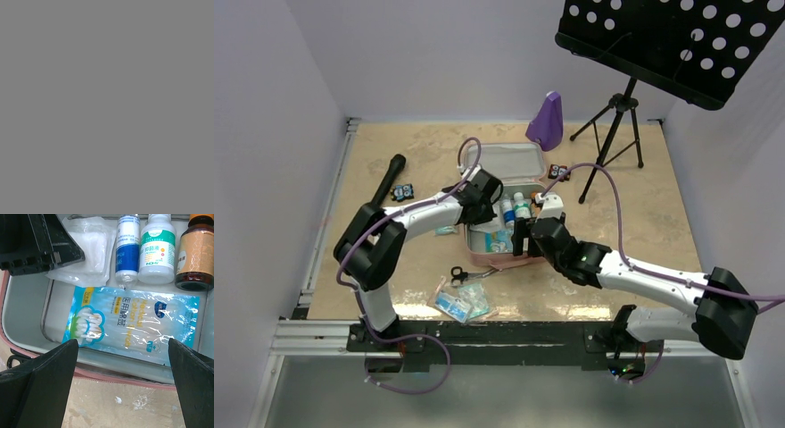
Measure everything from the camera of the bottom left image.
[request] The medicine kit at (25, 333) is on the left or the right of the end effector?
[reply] left
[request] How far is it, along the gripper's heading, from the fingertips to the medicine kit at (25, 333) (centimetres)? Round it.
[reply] 6 centimetres
